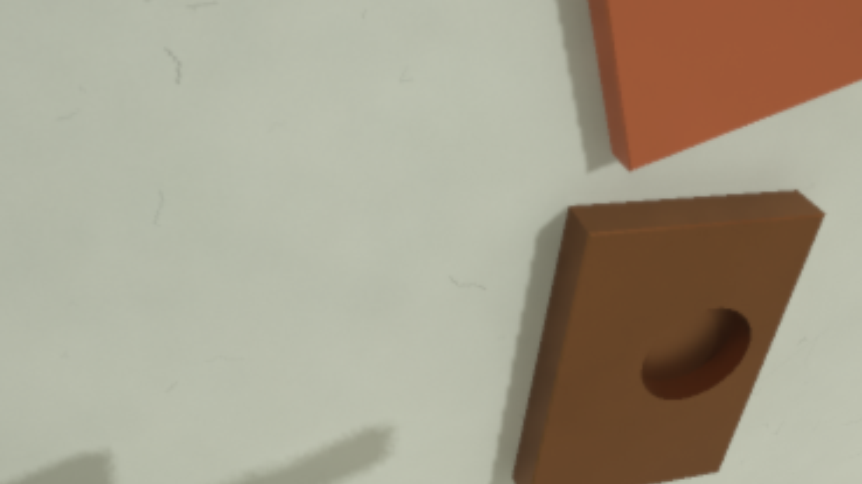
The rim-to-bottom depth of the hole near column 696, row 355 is 7 mm.
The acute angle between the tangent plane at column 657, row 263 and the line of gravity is 90 deg.
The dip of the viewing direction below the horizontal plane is 52 deg.
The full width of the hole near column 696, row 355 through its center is 31 mm.
